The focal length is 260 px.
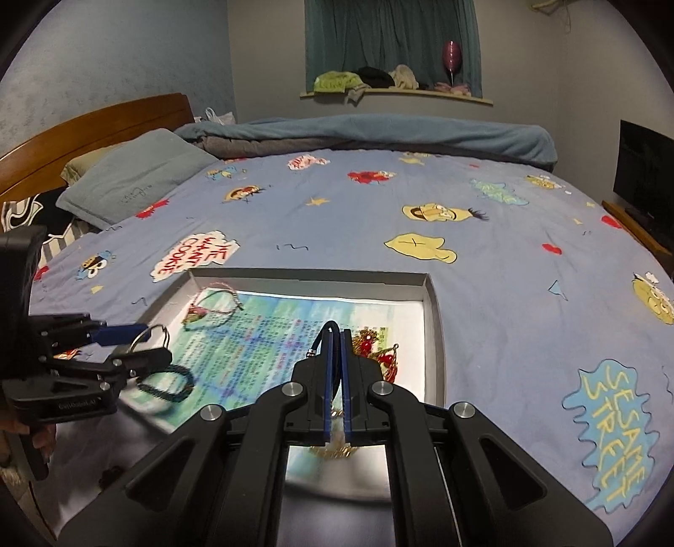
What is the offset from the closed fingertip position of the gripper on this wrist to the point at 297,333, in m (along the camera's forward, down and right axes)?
(0.109, 0.018, -0.035)

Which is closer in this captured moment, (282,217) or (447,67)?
(282,217)

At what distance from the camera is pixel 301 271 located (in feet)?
0.871

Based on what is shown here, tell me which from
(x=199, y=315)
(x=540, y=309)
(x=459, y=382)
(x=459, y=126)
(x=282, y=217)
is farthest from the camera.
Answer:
(x=459, y=126)

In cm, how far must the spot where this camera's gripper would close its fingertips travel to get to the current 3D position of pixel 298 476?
9.6

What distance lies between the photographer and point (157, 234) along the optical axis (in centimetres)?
48.5

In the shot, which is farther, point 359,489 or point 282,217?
point 282,217

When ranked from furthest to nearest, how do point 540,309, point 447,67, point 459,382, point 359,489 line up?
point 447,67 → point 540,309 → point 459,382 → point 359,489

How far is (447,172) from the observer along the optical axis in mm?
652

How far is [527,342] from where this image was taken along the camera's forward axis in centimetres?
18.5

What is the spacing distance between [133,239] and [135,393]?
452 mm

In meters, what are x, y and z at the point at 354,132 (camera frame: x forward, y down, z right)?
(0.949, -0.589, 0.088)

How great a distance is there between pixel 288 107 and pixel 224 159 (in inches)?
48.97

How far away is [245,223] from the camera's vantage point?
478mm

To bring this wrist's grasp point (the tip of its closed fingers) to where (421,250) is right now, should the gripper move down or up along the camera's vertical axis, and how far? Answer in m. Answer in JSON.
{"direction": "up", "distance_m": 0.070}

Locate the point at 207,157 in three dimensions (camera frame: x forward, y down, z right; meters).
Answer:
(1.027, -0.556, -0.595)

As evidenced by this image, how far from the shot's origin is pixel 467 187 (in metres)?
0.536

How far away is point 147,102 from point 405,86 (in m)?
1.943

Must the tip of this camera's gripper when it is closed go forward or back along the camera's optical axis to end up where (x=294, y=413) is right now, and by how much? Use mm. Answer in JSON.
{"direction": "back", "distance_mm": 58}

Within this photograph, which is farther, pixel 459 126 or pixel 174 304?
pixel 459 126

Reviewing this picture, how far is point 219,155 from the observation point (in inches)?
42.17

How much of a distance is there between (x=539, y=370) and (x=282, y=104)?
7.986 ft

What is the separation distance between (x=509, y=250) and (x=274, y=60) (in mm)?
2389

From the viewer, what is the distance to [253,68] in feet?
5.563

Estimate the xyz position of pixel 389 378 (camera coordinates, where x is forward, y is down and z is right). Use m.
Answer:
(0.183, 0.078, 0.042)

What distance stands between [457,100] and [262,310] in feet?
7.293

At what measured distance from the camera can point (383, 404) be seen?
73 mm
